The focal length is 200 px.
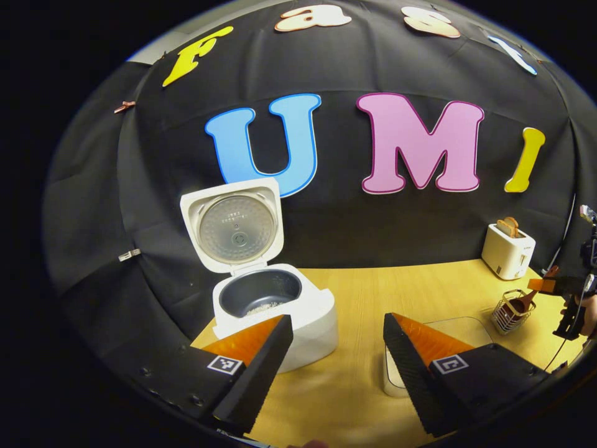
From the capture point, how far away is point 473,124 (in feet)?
1.009

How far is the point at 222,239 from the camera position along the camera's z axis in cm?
48.8

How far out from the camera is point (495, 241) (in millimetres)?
418

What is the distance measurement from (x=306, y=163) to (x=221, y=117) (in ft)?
1.003

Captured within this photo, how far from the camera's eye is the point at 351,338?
1.284 ft

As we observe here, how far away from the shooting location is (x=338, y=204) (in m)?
0.543

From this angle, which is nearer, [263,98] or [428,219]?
[263,98]

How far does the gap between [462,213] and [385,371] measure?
0.550m

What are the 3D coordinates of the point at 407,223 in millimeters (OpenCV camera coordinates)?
(322, -5, 527)

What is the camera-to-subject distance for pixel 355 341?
37.7cm

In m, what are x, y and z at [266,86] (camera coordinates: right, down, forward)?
(-0.110, -0.411, 0.409)

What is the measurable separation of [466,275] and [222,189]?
80.3 centimetres

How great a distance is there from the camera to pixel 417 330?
9.3cm

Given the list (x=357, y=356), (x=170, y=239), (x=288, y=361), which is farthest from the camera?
(x=170, y=239)

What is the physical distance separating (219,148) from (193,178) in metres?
0.161

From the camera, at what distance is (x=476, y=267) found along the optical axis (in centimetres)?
50.2
